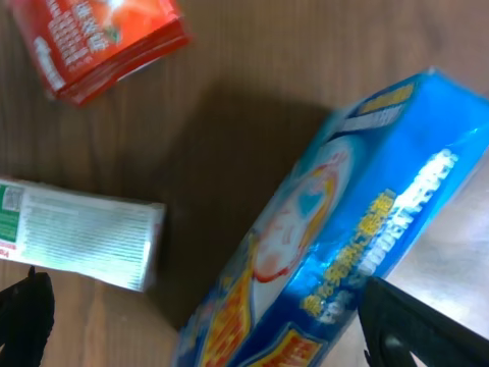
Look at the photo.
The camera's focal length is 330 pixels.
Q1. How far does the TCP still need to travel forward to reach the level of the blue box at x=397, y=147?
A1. 14 millimetres

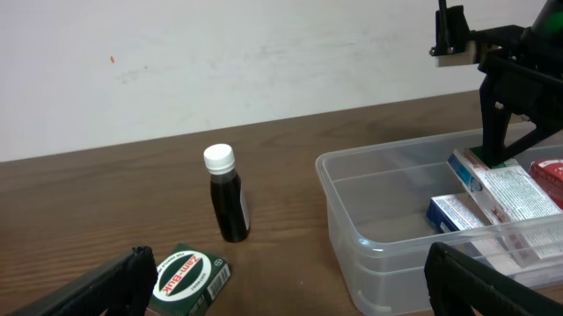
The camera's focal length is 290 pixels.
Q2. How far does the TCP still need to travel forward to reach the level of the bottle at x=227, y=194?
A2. 181 millimetres

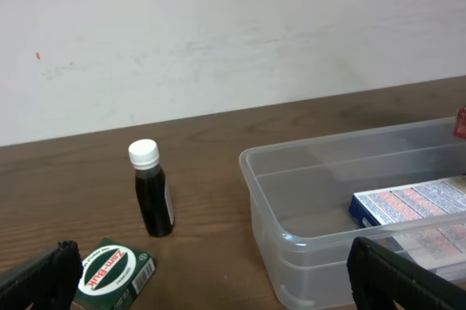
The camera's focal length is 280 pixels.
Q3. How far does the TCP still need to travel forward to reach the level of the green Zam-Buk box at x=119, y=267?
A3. 130 millimetres

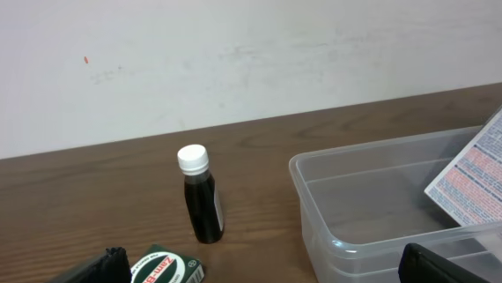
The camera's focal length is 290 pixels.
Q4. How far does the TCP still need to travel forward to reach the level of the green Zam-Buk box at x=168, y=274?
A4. 130 millimetres

